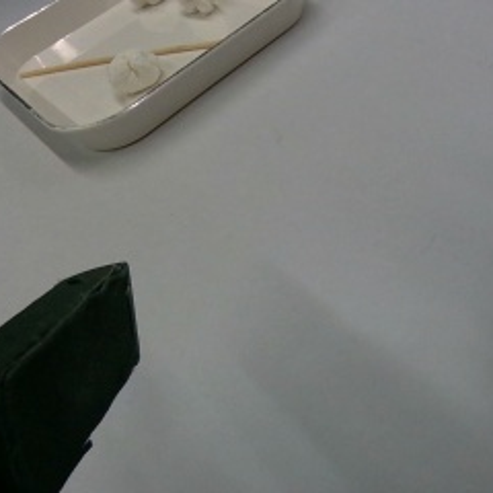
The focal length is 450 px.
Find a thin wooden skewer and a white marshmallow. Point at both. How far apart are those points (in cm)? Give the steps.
Thin wooden skewer: pixel (181, 48), depth: about 23.4 cm
White marshmallow: pixel (132, 68), depth: about 20.8 cm
Offset in the image plane: about 2.6 cm
Depth offset = 23.4 - 20.8 = 2.6 cm
Distance = sqrt(offset in the image plane^2 + depth offset^2) = sqrt(2.6^2 + 2.6^2) = 3.7 cm
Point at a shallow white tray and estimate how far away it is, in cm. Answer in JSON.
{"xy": [79, 29], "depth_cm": 27.9}
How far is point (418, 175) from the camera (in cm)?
15.1
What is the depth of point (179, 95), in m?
0.196
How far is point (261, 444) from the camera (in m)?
0.111
